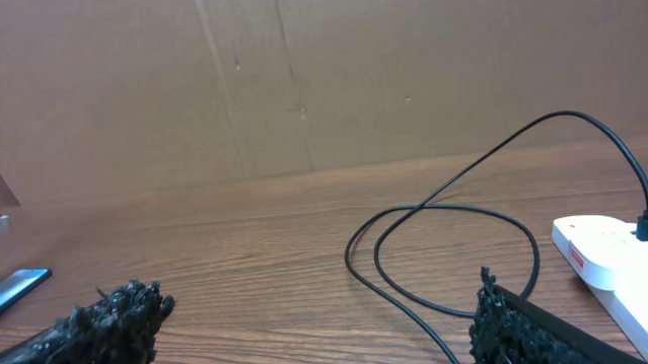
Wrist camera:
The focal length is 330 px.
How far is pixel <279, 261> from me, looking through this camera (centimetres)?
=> 42.2
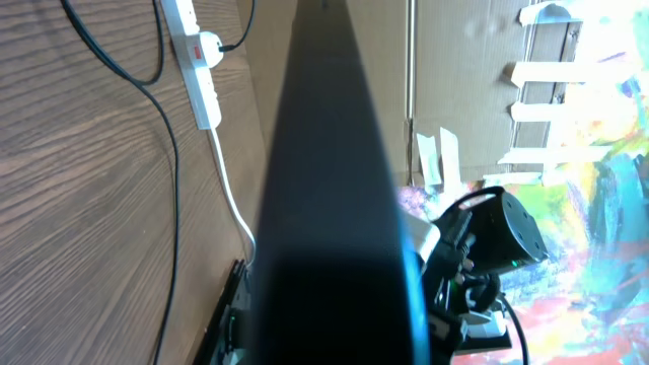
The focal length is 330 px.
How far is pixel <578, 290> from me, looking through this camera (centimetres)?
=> 122.8
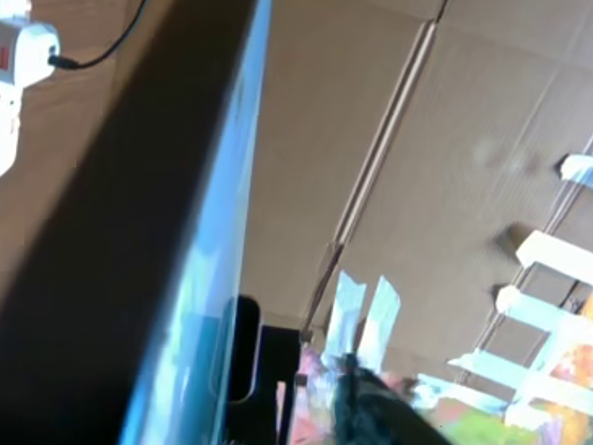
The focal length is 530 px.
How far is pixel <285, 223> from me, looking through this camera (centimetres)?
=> 91.0
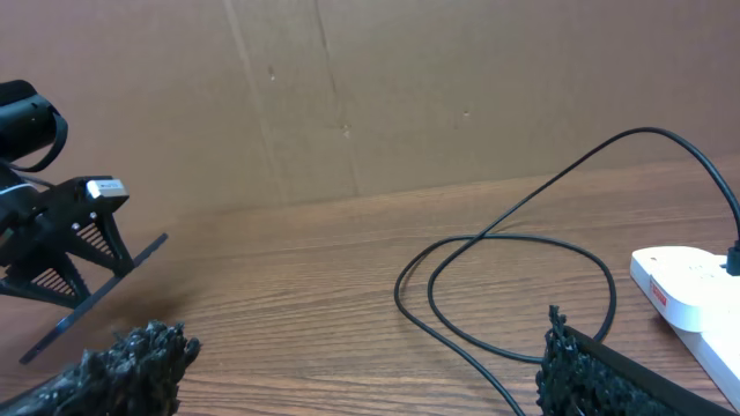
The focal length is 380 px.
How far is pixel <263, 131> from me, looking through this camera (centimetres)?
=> 64.6
